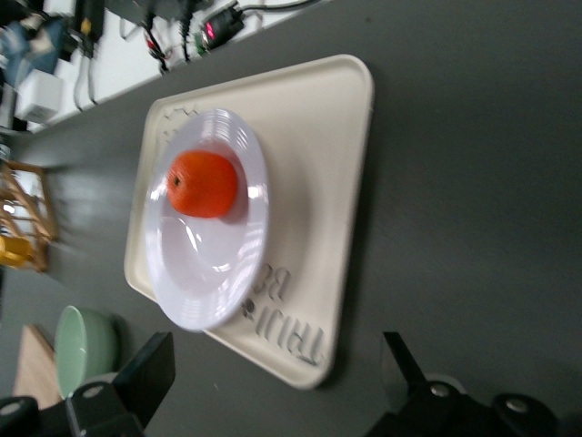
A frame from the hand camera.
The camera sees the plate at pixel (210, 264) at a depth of 0.39 m.
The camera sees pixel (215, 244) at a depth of 0.39 m.
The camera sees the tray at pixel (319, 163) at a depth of 0.30 m.
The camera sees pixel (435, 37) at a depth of 0.24 m.
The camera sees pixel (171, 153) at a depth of 0.43 m.
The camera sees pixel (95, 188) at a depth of 0.66 m.
